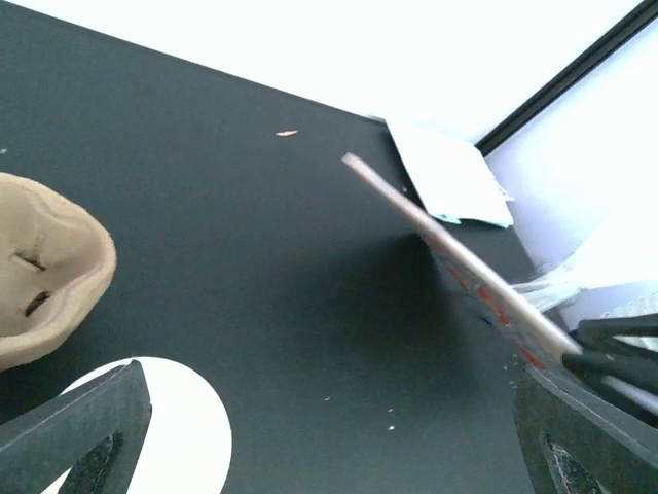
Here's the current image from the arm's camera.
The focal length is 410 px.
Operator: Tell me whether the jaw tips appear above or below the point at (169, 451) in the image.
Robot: above
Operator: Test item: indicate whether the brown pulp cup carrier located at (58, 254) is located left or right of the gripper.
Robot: left
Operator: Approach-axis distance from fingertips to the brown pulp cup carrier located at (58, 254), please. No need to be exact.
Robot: roughly 17 cm
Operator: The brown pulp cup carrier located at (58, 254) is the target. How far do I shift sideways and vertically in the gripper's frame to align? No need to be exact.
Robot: left by 19 cm, down by 5 cm
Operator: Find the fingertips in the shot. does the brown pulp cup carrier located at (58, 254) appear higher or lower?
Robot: higher
